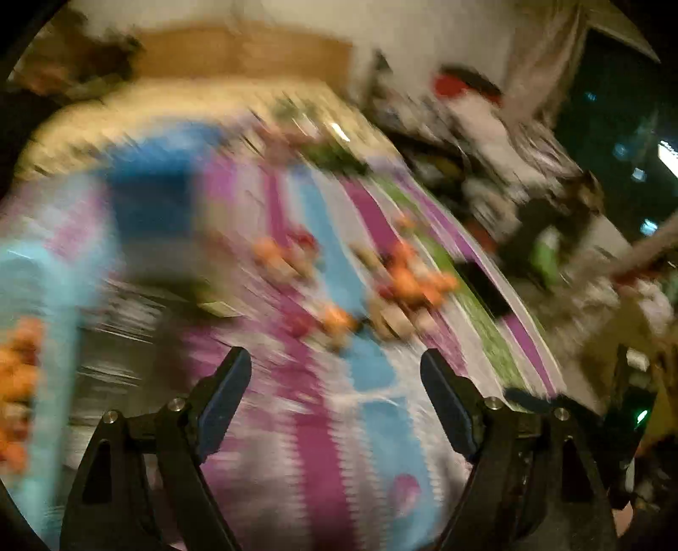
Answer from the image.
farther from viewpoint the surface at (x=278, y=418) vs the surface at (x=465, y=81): surface at (x=465, y=81)
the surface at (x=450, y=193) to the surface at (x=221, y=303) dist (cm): 157.7
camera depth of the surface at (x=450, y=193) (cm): 146.5
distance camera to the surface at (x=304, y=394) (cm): 24.5
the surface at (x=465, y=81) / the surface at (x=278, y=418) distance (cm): 205.4
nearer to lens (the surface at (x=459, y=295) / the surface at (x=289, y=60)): surface at (x=459, y=295)
